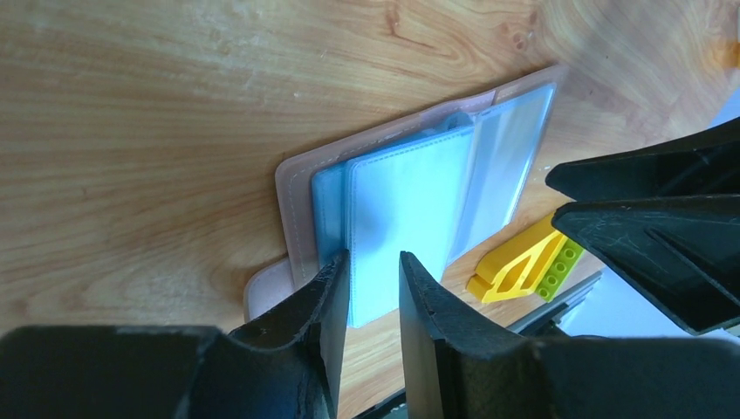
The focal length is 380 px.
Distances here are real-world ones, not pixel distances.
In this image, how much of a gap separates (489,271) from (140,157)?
0.758 feet

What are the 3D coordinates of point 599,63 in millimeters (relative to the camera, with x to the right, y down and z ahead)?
(132, -89, 221)

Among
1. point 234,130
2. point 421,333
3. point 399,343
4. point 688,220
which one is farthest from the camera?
point 399,343

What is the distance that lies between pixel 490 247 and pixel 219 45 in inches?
8.99

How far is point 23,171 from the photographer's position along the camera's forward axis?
7.5cm

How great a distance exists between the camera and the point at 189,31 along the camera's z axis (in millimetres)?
81

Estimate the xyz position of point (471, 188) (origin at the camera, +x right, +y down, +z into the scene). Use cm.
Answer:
(4.7, -1.2, 18.8)

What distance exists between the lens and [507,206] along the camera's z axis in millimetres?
234

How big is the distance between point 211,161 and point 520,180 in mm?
182

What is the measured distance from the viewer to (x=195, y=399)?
0.030 m

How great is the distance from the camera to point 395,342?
0.834 ft

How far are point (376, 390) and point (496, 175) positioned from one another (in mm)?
184

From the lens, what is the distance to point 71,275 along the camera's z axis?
93 mm

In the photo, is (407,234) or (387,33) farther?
(407,234)

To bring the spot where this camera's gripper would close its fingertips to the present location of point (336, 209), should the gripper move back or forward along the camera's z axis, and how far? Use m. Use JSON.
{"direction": "back", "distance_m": 0.018}

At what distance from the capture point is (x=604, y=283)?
2.680ft

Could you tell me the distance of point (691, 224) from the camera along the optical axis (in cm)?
15.0

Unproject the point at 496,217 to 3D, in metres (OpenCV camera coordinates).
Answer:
(0.073, 0.003, 0.230)

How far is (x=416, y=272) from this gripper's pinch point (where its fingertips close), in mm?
37

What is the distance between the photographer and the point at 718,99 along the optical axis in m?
0.551

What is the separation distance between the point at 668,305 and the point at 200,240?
19.8 centimetres

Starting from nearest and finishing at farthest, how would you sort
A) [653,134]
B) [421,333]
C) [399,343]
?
[421,333], [399,343], [653,134]

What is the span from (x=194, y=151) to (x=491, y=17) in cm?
11.5

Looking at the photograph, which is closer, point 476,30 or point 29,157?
point 29,157

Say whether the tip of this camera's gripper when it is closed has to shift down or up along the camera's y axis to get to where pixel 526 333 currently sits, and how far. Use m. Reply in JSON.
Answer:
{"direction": "down", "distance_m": 0.159}

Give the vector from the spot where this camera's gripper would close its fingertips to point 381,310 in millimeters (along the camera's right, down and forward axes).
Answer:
(4, 30, 34)

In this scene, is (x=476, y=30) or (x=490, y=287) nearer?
(x=476, y=30)
